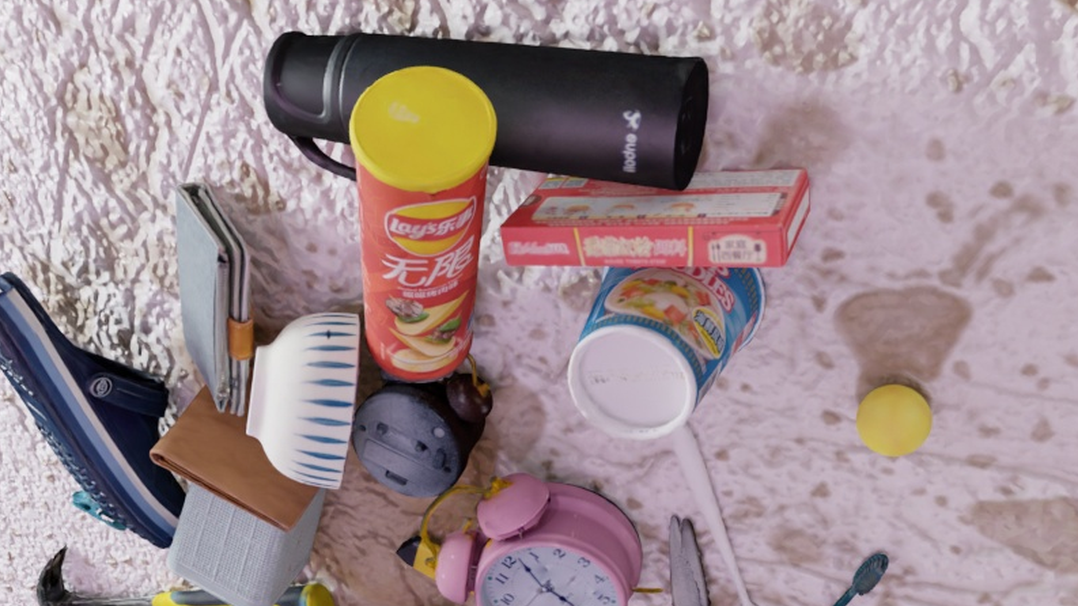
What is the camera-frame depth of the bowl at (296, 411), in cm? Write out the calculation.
Edges: (319, 313), (298, 483)
Physical size across the view: about 11.2 cm
Size in pixels = sqrt((319 - 298)^2 + (483 - 313)^2) = 171 px
Focal length: about 1250 px
Depth = focal length * physical size / size in pixels = 1250 * 11.2 / 171 = 81.9 cm
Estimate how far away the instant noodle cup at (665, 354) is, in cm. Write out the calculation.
Edges: (577, 339), (750, 338)
Physical size across the view: about 9.6 cm
Size in pixels = sqrt((750 - 577)^2 + (339 - 338)^2) = 173 px
Depth = focal length * physical size / size in pixels = 1250 * 9.6 / 173 = 69.4 cm
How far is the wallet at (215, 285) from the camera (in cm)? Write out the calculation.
Edges: (206, 187), (218, 409)
Physical size across the view: about 15.0 cm
Size in pixels = sqrt((218 - 206)^2 + (409 - 187)^2) = 222 px
Depth = focal length * physical size / size in pixels = 1250 * 15.0 / 222 = 84.5 cm
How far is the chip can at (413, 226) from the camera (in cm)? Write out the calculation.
Edges: (421, 66), (421, 383)
Physical size across the view: about 17.7 cm
Size in pixels = 383 - 66 = 317 px
Depth = focal length * physical size / size in pixels = 1250 * 17.7 / 317 = 69.8 cm
